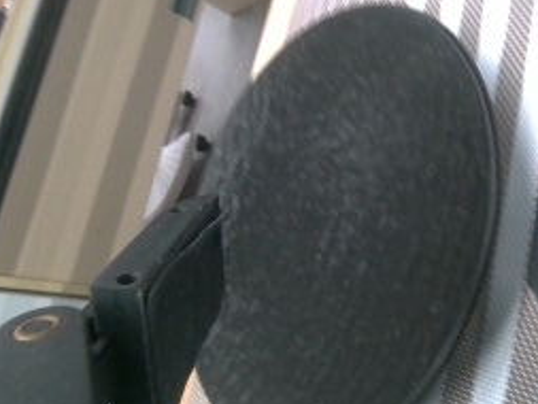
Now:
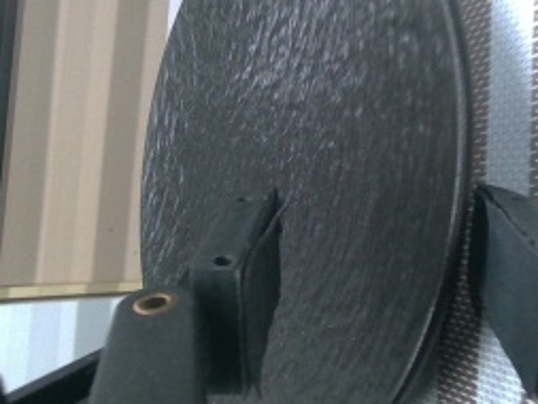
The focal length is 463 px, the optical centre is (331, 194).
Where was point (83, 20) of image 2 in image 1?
[115, 32]
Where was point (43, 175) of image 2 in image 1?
[46, 170]
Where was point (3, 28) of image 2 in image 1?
[45, 30]
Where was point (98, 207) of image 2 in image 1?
[92, 210]
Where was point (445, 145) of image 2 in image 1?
[477, 222]
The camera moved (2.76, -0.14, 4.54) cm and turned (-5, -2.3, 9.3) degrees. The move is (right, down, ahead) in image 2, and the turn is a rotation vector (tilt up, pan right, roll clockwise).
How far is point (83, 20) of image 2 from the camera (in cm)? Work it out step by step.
Same point in image 1: (115, 32)
Lens distortion: small
Without the rotation = (115, 32) rotated by (5, 2.3, -9.3) degrees = (104, 26)
Parallax in x = 104 - 83 = 21 px
Pixels from centre = 104 - 331 = -227 px
Depth = (focal length * move right - pixels from centre * move ahead) / parallax = (463 * 2.76 - (-227) * 4.54) / 21 = (1277.88 - (-1030.58)) / 21 = 2308.46 / 21 = 109.9 cm
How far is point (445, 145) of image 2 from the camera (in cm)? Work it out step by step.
Same point in image 1: (477, 222)
Lens distortion: small
Without the rotation = (477, 222) rotated by (5, 2.3, -9.3) degrees = (497, 156)
Parallax in x = 497 - 445 = 52 px
Pixels from centre = 497 - 331 = 166 px
Depth = (focal length * move right - pixels from centre * move ahead) / parallax = (463 * 2.76 - 166 * 4.54) / 52 = (1277.88 - 753.64) / 52 = 524.24 / 52 = 10.1 cm
